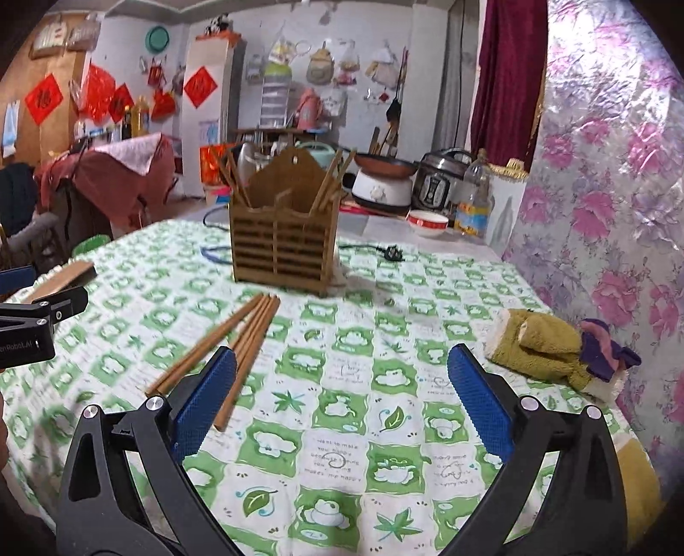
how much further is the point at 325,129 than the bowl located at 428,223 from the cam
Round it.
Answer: around 132 cm
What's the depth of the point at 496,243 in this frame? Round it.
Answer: around 82 cm
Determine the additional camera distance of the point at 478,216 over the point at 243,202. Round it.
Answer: around 37 cm
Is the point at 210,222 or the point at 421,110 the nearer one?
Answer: the point at 210,222
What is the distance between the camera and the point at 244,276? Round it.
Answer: around 37 cm
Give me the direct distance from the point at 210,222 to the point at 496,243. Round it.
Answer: around 93 cm
